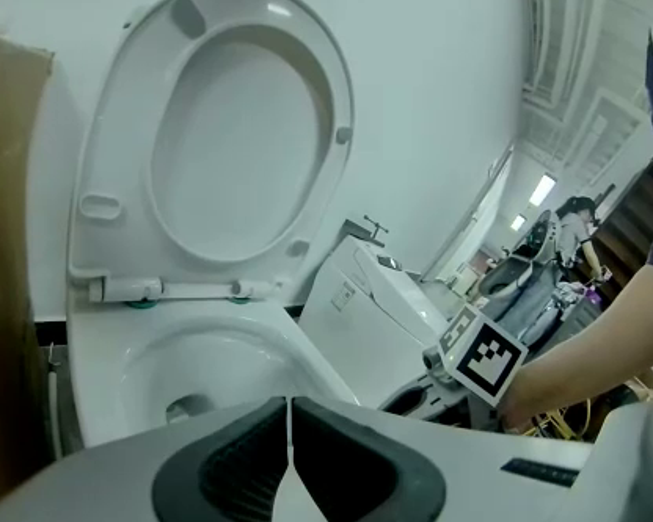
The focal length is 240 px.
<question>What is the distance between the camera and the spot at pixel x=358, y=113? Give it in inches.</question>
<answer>Approximately 27.4 in</answer>
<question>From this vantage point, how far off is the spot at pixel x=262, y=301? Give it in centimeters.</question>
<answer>Approximately 43.1 cm</answer>
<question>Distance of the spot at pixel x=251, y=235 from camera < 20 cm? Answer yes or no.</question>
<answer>No</answer>
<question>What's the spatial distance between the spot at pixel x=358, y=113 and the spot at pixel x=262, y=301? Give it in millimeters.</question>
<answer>Approximately 640 mm</answer>
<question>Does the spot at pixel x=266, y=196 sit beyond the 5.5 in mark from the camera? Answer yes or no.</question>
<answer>Yes</answer>
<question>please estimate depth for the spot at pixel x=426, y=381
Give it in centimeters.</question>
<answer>Approximately 26.3 cm</answer>
